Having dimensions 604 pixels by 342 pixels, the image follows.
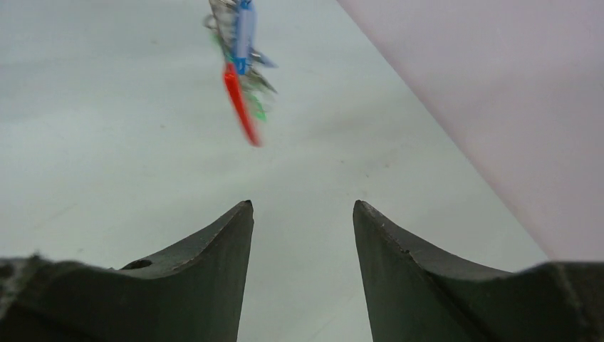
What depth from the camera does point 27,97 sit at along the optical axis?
1.260 feet

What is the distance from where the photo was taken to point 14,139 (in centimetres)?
35.4

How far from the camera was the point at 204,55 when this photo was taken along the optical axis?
516 millimetres

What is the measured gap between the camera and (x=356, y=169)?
0.50 meters

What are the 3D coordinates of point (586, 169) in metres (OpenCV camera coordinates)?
(0.434, -0.005, 0.467)

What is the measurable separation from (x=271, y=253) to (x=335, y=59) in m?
0.43

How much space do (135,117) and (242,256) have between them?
1.232 ft

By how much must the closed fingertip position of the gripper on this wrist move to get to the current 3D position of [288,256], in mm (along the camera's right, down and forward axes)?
(-20, 88, 236)

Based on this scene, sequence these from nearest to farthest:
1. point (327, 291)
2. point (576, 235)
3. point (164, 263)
1. point (164, 263)
2. point (327, 291)
3. point (576, 235)

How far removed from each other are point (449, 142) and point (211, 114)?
0.46 metres

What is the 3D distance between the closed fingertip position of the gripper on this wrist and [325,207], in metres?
0.29

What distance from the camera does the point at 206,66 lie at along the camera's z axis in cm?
50.5

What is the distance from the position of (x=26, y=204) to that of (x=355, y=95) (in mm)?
512

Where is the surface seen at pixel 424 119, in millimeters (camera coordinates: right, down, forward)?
(244, -108, 623)

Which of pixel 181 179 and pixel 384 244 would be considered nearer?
pixel 384 244

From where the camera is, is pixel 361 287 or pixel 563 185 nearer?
pixel 361 287

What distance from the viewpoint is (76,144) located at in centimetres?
37.3

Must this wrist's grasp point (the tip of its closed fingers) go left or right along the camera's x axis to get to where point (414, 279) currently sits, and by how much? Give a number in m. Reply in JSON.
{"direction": "right", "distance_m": 0.025}

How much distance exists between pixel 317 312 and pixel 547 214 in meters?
0.45

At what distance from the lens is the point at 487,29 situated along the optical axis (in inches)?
20.42

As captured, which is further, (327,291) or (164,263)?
(327,291)

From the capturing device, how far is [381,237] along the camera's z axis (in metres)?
0.10

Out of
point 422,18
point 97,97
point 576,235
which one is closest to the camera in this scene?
point 97,97

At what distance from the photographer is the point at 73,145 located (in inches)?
14.62

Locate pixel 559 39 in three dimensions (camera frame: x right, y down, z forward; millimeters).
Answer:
(377, -196, 449)

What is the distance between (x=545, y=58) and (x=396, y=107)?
242 mm

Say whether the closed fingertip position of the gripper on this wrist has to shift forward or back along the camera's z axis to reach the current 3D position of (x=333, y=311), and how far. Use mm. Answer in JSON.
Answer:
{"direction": "forward", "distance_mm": 219}
